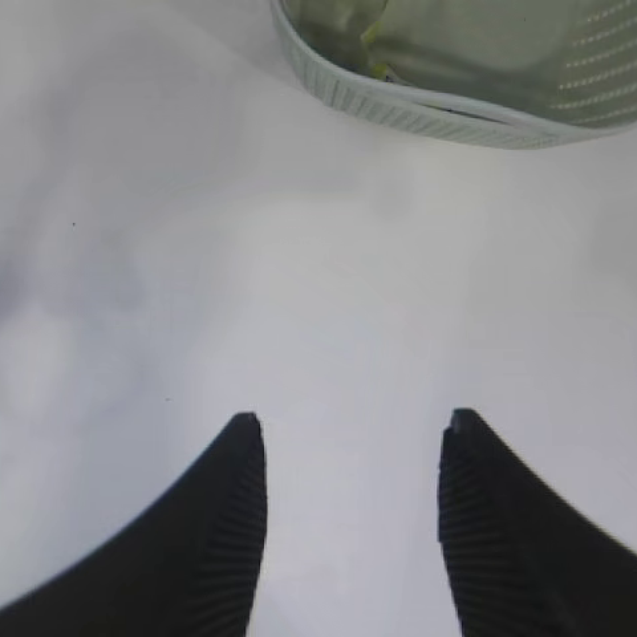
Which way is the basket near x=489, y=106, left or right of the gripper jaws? That's right.
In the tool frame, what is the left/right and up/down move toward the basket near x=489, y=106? The gripper should go 4.8 cm to the right and 4.0 cm up.
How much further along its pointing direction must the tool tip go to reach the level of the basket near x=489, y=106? Close to 12.1 cm.
